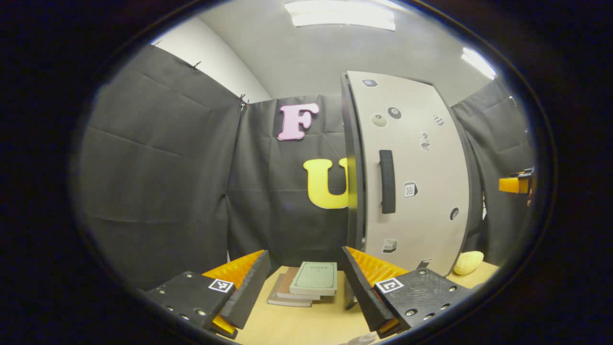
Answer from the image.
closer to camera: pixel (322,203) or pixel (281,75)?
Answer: pixel (322,203)
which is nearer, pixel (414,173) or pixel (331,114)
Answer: pixel (414,173)
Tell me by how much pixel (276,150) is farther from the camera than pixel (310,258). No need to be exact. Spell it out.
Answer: twenty centimetres
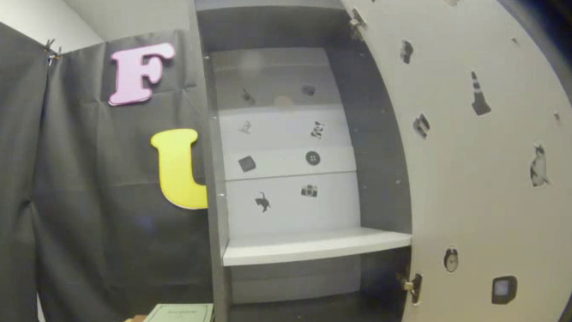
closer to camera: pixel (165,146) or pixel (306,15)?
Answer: pixel (306,15)
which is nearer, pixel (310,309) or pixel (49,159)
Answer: pixel (310,309)
